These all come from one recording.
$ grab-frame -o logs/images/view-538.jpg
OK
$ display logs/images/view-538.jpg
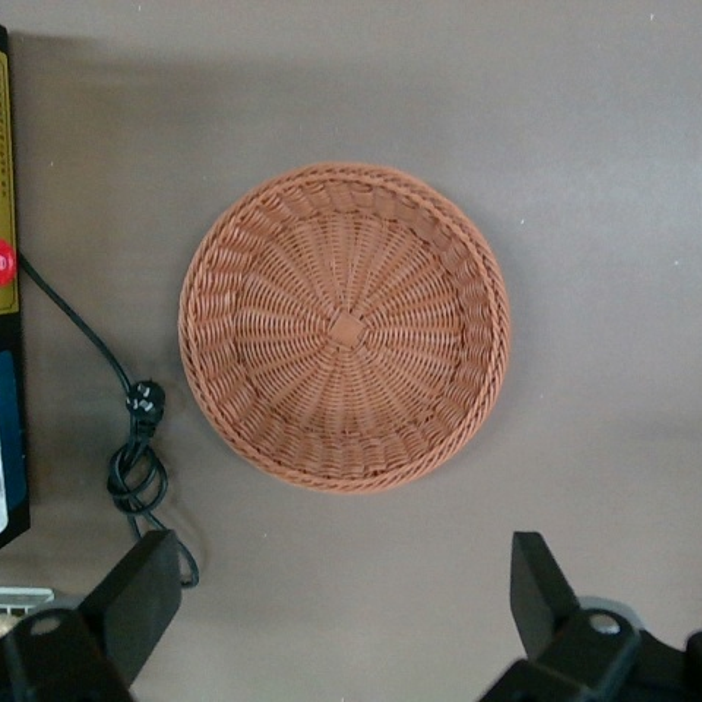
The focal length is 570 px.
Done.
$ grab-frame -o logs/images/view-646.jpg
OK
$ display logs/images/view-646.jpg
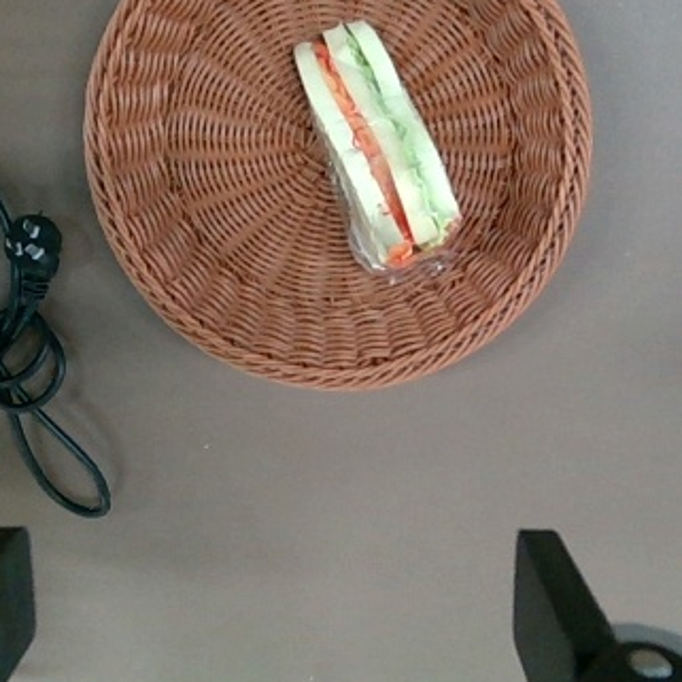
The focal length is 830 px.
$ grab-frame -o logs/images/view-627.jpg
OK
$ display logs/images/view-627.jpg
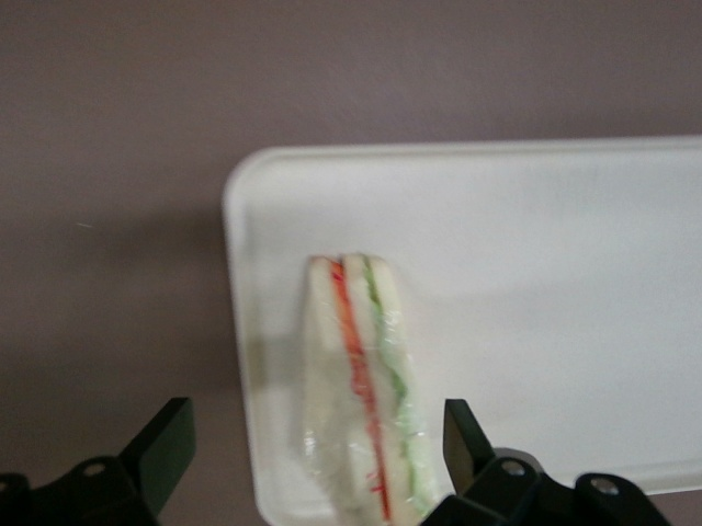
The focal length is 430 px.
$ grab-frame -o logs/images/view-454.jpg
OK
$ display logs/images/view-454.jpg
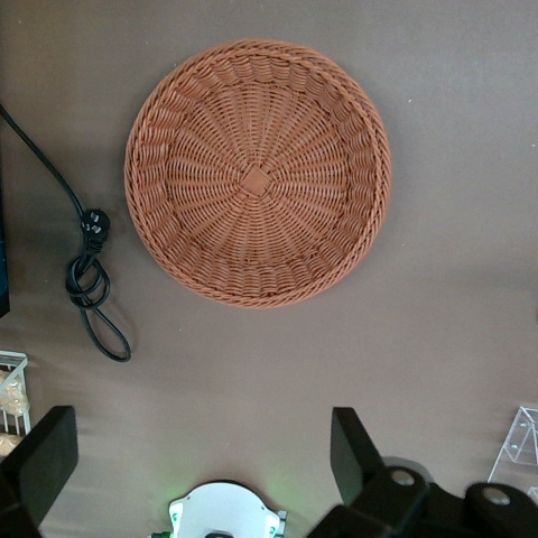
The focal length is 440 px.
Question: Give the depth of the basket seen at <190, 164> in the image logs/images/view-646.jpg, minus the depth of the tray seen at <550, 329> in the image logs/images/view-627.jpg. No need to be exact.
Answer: 226 mm

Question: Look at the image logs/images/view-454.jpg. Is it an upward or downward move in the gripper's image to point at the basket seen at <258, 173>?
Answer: up

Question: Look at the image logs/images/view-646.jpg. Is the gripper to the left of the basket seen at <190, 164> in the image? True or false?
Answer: false

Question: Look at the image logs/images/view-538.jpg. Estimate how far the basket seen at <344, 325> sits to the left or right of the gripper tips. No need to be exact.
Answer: 30 mm left

